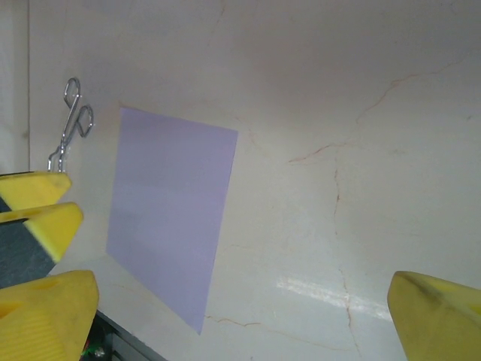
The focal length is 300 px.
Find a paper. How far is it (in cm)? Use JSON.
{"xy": [173, 172], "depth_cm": 30.5}
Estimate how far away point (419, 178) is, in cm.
16.3
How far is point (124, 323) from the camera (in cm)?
37.8
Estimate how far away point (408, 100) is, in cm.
16.6
